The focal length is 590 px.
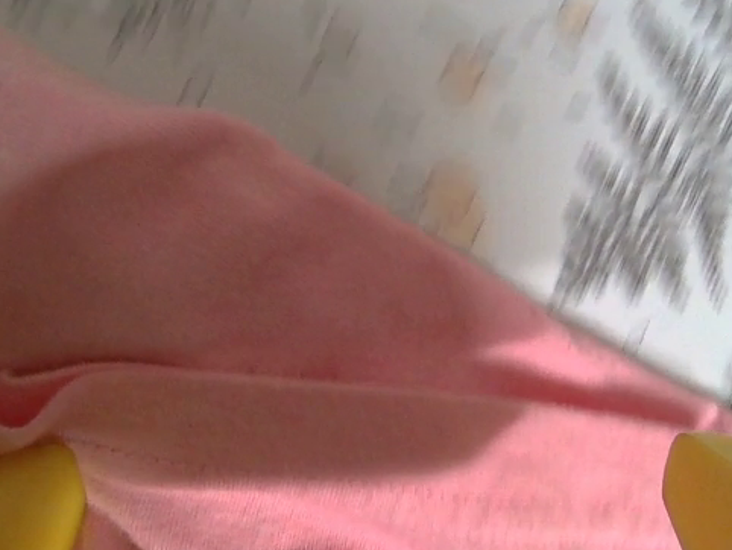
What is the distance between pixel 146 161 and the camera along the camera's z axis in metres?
0.089

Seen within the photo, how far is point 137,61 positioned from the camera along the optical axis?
0.315ft

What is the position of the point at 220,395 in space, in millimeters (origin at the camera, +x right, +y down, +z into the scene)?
(-24, 19, 96)

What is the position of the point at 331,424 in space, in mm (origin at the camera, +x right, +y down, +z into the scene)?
(-6, 26, 104)

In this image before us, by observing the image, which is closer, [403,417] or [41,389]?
[41,389]

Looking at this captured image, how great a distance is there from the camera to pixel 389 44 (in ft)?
0.367

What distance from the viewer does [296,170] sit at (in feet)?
0.328

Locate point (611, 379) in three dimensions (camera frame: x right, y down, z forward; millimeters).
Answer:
(54, 23, 133)

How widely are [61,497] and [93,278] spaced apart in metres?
0.034

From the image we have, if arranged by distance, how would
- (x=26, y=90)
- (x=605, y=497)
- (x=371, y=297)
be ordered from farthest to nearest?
1. (x=605, y=497)
2. (x=371, y=297)
3. (x=26, y=90)

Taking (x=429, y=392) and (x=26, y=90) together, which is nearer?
(x=26, y=90)

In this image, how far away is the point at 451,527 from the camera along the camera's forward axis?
120mm

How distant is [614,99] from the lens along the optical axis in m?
0.133

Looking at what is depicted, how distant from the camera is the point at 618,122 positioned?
134mm

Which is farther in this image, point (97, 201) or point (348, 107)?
point (348, 107)

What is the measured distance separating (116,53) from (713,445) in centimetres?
10.9

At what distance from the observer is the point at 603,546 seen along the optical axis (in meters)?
0.140

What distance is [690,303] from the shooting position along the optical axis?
146 millimetres

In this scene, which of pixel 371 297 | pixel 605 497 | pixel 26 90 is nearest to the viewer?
pixel 26 90

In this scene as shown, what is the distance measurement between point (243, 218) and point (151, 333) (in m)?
0.023

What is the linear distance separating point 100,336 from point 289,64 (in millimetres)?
56

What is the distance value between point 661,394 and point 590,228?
1.73 inches

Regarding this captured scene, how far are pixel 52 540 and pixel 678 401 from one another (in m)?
0.134
